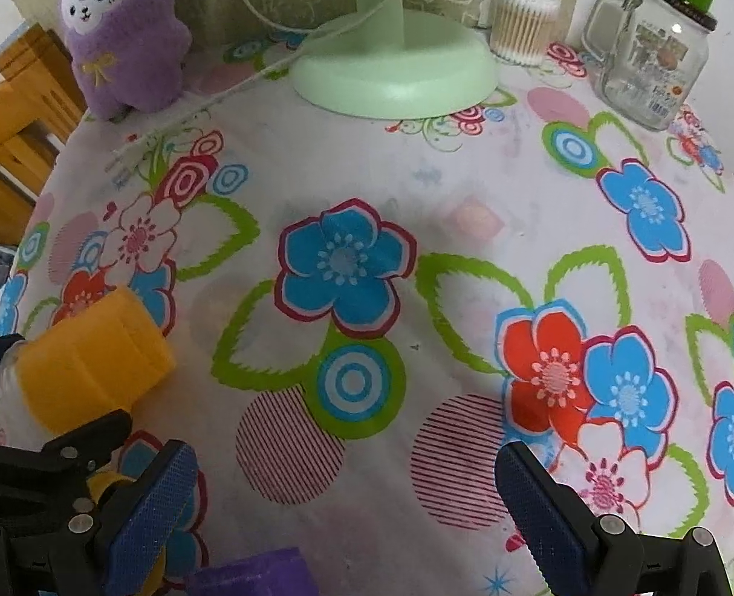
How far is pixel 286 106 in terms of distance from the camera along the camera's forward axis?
0.264m

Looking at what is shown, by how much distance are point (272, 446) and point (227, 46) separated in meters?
0.404

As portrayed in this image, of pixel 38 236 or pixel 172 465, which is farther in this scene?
pixel 38 236

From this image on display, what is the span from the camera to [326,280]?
0.200m

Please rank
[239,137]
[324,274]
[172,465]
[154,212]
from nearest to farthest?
[172,465] → [324,274] → [154,212] → [239,137]

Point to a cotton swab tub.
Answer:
(523, 23)

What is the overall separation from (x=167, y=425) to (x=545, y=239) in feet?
0.794

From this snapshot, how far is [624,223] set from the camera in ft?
0.678

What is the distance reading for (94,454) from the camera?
11.4cm

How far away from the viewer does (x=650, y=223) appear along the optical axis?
8.11 inches

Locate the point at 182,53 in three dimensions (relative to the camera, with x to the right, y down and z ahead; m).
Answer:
(-0.165, -0.236, 0.263)

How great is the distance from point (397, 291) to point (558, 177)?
0.144m

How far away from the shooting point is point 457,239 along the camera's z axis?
20.6cm

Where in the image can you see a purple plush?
(124, 29)

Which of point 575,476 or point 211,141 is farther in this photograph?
point 211,141

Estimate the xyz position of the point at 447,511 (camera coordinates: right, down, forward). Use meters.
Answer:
(0.039, 0.098, 0.150)

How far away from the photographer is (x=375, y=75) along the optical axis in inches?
9.66

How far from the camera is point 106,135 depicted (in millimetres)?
287

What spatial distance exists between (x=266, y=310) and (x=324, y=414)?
6.5cm

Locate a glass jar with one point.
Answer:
[650,66]
